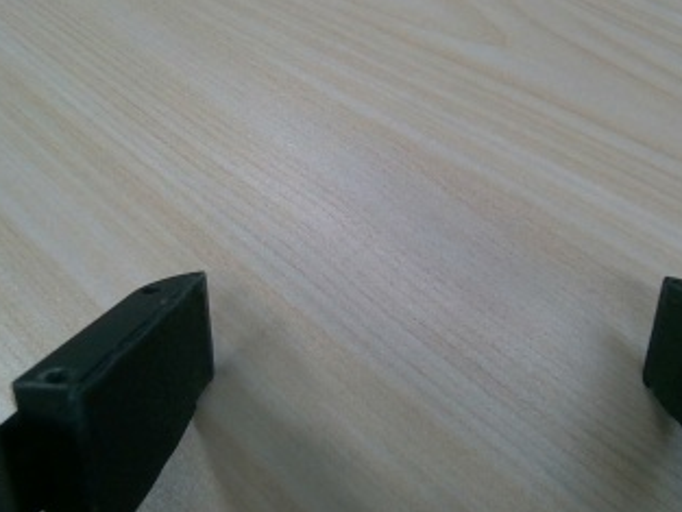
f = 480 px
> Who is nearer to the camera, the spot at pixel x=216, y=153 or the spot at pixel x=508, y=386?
the spot at pixel x=508, y=386
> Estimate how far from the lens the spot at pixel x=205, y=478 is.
9.2 cm
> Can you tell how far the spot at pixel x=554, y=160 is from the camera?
12.1 cm
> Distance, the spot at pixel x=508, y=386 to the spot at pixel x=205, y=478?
6.2 cm
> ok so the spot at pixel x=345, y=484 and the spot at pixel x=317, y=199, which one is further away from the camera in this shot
the spot at pixel x=317, y=199
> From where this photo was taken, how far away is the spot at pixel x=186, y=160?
12.9 cm
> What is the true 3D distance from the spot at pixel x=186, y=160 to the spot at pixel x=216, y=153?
0.8 cm
